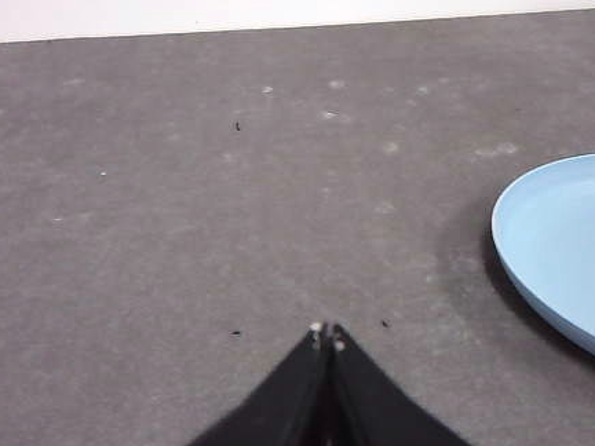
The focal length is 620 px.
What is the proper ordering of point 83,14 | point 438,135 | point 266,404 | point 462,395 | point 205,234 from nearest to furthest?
point 266,404 → point 462,395 → point 205,234 → point 438,135 → point 83,14

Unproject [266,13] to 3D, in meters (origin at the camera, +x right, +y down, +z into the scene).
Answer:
(-0.035, -0.242, 0.723)

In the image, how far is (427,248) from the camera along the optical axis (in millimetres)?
356

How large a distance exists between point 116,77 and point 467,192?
369 mm

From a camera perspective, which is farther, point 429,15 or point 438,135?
point 429,15

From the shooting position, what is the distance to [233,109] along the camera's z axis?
53.6cm

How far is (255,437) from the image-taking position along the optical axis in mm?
86

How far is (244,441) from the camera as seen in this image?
3.35 inches

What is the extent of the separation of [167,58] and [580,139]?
1.341ft

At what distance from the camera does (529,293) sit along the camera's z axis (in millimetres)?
287

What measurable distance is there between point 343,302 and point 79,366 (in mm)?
128

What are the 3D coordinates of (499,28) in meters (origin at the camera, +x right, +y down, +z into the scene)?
(0.229, -0.222, 0.702)

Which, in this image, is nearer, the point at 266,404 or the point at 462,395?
the point at 266,404

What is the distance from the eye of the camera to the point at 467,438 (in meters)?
0.25

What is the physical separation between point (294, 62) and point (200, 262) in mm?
338

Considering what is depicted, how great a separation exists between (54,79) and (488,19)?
0.48 meters

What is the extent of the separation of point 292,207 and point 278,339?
0.12 m

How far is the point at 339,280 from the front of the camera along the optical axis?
0.34m

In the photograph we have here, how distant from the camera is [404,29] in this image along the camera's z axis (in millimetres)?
709

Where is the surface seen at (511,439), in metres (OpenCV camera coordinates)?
(0.085, 0.086, 0.246)

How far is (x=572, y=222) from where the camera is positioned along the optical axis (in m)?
0.36

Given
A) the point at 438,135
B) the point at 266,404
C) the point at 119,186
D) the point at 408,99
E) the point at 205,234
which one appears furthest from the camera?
the point at 408,99

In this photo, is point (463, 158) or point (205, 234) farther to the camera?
point (463, 158)
